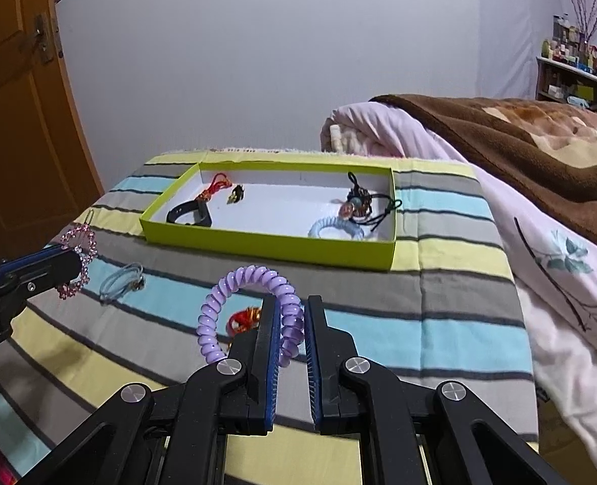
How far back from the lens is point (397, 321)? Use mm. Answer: 238mm
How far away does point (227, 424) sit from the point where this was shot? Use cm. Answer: 6.3cm
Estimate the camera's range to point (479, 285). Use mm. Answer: 249mm
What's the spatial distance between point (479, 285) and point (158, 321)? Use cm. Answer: 29.1cm
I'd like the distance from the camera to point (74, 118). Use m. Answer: 0.797m
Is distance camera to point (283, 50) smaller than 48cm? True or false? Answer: false
